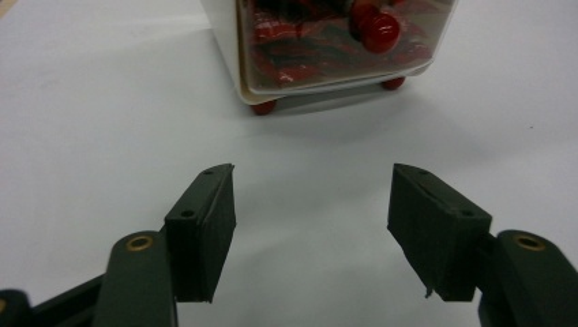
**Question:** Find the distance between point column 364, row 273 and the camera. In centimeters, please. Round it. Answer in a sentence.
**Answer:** From the viewpoint of this photo, point column 364, row 273 is 11 cm away.

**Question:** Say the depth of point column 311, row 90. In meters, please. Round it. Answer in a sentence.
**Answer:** The z-distance from the camera to point column 311, row 90 is 0.17 m.

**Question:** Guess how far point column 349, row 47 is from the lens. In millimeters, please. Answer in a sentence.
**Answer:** Looking through the camera, point column 349, row 47 is about 156 mm away.

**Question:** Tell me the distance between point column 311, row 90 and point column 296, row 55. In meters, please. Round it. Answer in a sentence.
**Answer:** The segment joining point column 311, row 90 and point column 296, row 55 has a length of 0.02 m.

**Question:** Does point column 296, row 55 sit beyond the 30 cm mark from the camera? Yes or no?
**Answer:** no

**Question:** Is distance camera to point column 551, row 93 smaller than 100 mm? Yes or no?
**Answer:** no

